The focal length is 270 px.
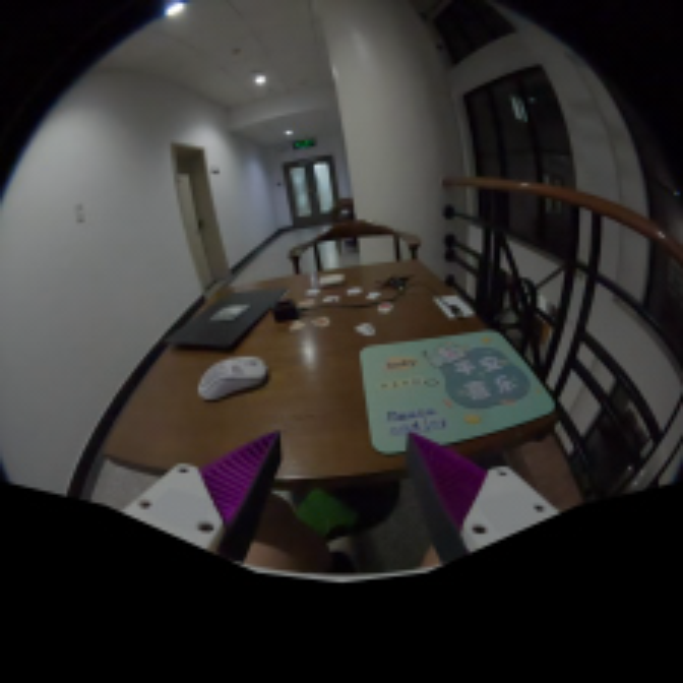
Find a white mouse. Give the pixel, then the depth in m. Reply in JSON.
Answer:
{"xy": [233, 376], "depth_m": 0.388}

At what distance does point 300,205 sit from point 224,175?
3283 mm

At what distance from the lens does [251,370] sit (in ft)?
1.325

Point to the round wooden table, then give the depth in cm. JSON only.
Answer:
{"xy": [306, 382], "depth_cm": 39.9}

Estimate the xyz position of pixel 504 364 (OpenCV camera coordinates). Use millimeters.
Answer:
(255, 37, 362)

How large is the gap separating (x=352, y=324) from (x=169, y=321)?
2.321 m

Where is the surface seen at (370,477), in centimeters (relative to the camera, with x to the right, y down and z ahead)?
(3.1, 14.8, 26.1)

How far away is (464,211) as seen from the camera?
1.560 m

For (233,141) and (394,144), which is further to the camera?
(233,141)

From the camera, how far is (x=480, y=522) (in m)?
0.064

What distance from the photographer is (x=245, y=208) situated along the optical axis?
4359 mm

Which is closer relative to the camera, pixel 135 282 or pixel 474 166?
pixel 135 282

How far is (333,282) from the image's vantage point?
2.369ft

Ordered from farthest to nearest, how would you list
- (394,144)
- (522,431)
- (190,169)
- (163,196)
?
(190,169)
(163,196)
(394,144)
(522,431)

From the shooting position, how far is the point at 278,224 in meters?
6.675

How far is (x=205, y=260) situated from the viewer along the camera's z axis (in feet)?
11.229

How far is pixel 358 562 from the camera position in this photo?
0.657 metres

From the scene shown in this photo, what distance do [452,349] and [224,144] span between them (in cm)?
482.6

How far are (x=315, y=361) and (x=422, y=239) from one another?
1.436 meters

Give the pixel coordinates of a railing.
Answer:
(565, 245)
